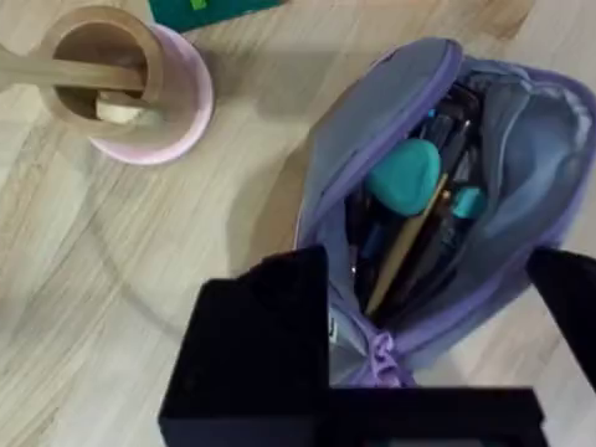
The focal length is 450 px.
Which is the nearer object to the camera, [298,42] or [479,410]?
[479,410]

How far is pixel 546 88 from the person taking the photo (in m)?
0.210

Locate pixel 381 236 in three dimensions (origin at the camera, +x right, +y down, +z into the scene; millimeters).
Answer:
(49, 8, 258)

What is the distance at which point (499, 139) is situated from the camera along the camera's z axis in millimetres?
230

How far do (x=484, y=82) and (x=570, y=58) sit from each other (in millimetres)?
88

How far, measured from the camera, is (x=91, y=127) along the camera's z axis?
8.41 inches

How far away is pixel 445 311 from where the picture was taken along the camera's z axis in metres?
0.199

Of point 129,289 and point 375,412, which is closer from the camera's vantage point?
point 375,412

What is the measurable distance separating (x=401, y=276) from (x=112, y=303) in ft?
0.597

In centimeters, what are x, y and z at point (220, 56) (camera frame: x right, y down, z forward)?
(-4.6, -10.1, 27.7)

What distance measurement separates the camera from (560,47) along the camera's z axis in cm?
27.7

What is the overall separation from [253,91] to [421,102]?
130mm

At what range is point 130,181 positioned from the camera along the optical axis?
285 mm

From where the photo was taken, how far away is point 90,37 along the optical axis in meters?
0.216

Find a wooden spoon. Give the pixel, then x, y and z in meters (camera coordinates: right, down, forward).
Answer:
(132, 80), at (-0.080, -0.069, 0.224)

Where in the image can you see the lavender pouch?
(528, 138)

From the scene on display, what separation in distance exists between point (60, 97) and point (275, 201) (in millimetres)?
127

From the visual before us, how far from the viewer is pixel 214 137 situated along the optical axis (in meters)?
0.283
